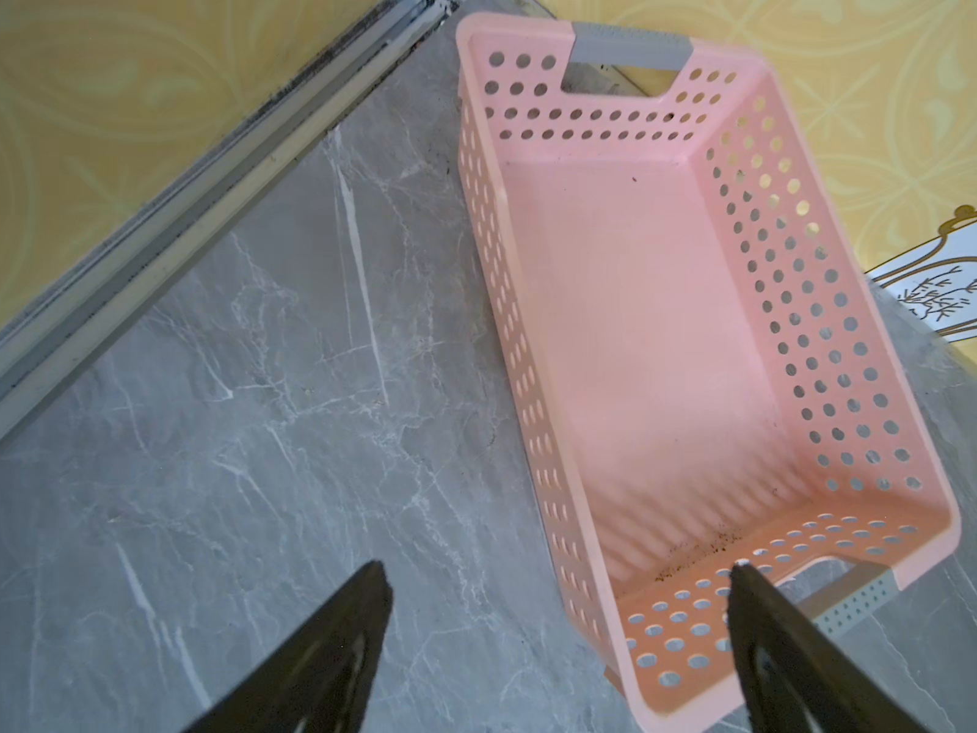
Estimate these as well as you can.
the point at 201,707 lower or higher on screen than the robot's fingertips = lower
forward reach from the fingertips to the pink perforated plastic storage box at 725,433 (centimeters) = 17
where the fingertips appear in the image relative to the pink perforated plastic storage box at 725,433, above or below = below
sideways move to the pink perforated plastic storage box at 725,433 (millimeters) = 121 right
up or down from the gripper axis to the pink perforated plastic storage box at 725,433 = down
